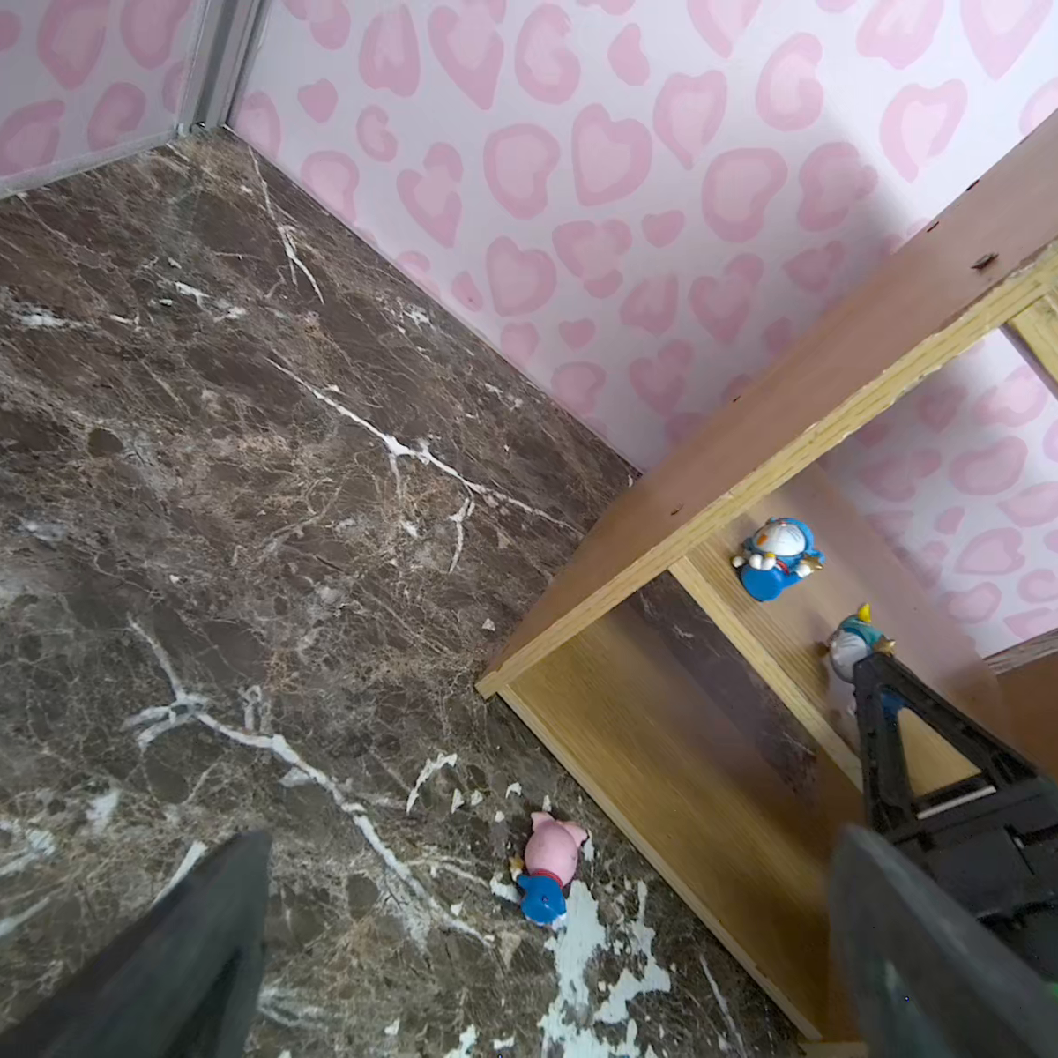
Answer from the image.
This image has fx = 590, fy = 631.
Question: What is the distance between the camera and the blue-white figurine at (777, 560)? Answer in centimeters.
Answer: 29.3cm

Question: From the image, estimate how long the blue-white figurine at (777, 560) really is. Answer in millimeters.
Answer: 45mm

